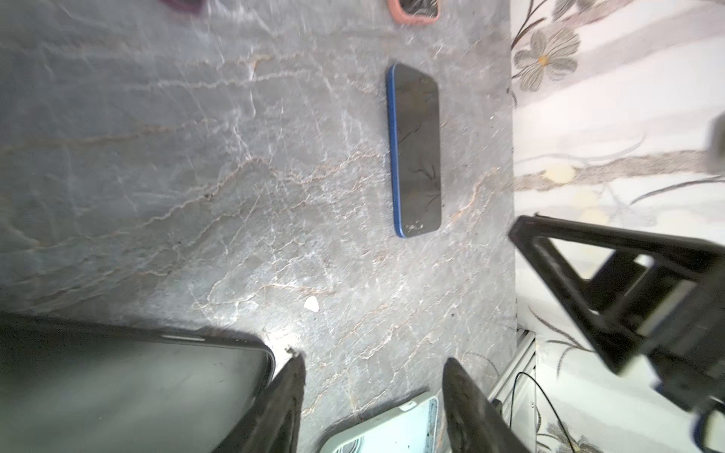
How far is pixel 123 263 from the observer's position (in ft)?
0.366

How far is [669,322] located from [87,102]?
25.9 centimetres

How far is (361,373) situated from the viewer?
8.26 inches

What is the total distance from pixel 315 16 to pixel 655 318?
248 mm

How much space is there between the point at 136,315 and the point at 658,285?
0.238 meters

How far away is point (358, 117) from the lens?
0.667 ft

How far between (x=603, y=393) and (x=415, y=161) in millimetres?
587

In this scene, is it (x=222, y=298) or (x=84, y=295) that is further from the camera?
(x=222, y=298)

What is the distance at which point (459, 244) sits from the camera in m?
0.319

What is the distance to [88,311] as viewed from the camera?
0.105 meters

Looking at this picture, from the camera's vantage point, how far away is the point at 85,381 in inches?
4.10

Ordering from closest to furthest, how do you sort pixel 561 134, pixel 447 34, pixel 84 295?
pixel 84 295, pixel 447 34, pixel 561 134

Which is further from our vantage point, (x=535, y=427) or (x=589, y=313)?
(x=535, y=427)

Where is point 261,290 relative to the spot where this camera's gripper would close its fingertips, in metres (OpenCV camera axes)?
(-0.065, -0.013, 0.058)

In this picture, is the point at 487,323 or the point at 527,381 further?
the point at 527,381

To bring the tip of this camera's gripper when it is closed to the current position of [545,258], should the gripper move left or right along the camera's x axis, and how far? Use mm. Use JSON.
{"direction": "right", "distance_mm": 98}

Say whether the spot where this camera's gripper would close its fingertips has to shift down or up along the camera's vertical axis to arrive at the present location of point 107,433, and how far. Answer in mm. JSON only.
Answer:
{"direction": "down", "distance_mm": 34}

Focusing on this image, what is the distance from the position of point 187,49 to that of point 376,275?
0.183 m

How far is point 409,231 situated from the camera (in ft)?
0.784

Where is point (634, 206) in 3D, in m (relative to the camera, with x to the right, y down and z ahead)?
(0.437, -0.027, 0.420)

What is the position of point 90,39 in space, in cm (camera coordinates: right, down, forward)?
(-11.5, -7.0, 10.4)

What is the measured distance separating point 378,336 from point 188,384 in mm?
138

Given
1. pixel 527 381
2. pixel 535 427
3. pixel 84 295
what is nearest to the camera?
pixel 84 295

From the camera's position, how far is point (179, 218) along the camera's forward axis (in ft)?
0.409

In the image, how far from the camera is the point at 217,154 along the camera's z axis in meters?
0.135

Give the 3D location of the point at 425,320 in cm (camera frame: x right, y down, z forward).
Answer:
(5.9, 9.7, 27.2)

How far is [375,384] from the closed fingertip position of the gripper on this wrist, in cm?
15.1
